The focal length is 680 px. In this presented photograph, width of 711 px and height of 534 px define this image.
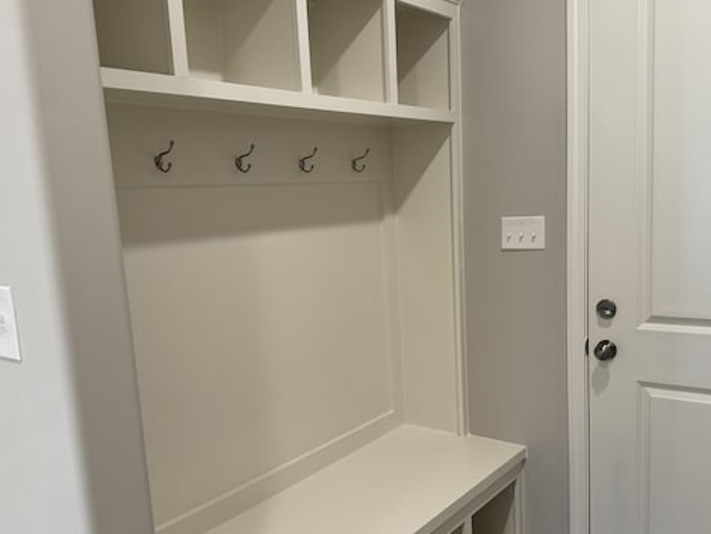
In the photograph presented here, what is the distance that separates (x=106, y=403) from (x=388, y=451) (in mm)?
1509

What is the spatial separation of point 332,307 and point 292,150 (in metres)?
0.53

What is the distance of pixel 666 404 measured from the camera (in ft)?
6.73

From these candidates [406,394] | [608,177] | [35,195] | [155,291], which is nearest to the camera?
[35,195]

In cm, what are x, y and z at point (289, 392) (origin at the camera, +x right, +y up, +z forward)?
(-21, -40, 213)

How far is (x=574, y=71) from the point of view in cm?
211

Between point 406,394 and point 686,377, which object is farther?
point 406,394

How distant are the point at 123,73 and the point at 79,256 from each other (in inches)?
21.6

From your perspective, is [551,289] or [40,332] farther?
[551,289]

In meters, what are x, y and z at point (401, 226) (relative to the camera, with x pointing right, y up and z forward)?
(0.17, 0.15, 2.53)

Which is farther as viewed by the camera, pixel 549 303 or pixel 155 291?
pixel 549 303

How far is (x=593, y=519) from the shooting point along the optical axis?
2.23 metres

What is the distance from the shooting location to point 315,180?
7.24 feet

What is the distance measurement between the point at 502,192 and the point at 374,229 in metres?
0.47

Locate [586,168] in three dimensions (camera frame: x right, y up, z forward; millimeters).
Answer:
(714, 303, 2116)

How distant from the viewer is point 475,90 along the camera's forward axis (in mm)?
2341

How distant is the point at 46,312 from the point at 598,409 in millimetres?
1767

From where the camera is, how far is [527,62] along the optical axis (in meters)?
2.22

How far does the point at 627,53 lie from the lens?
6.60 ft

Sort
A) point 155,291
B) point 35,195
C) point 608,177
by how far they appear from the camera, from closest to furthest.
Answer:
point 35,195, point 155,291, point 608,177

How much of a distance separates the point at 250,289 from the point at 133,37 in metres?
0.76

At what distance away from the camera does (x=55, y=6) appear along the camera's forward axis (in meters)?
0.96

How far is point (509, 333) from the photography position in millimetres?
2363
